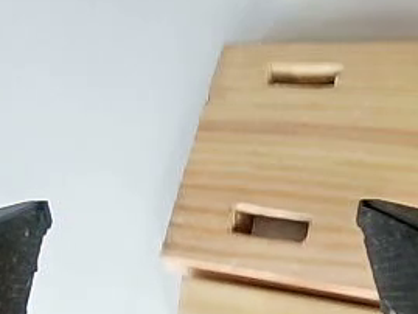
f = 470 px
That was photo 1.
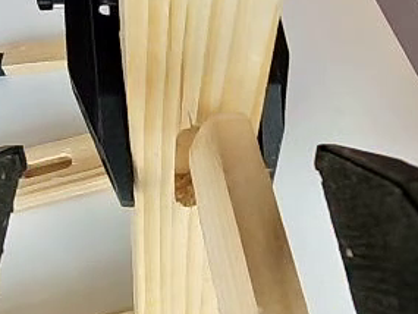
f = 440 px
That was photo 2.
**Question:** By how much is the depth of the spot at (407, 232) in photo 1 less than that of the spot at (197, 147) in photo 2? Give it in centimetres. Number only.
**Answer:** 4.0

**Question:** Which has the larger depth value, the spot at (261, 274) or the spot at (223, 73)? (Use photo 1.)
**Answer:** spot at (223, 73)

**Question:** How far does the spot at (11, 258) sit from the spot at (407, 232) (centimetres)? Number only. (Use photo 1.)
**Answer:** 6.9

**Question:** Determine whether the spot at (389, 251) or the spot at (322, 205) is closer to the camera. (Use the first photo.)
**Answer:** spot at (389, 251)

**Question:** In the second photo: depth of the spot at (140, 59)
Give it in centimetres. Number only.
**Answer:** 10.7

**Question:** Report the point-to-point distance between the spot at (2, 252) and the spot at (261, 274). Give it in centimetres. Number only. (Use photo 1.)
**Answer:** 14.3

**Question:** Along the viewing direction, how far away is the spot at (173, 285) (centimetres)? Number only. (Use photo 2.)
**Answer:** 16.6

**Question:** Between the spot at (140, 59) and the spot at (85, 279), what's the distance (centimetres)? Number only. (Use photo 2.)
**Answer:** 16.9

